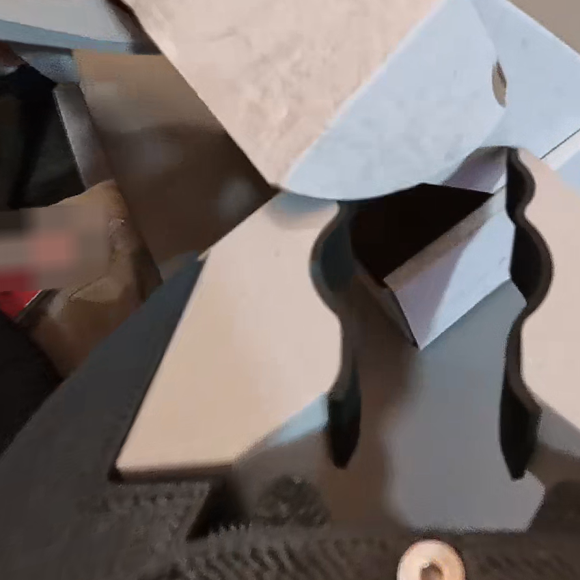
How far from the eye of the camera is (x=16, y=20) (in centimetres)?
18.5

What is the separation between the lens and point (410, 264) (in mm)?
154

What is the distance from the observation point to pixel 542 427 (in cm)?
6.8

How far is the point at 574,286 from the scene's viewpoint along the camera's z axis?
0.262 feet

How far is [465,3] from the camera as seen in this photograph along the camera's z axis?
0.086m

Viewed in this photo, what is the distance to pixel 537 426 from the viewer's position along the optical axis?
0.227ft

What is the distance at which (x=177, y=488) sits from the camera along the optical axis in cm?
7.1

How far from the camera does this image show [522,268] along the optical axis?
10.1 centimetres

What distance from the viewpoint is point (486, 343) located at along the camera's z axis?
0.621 feet
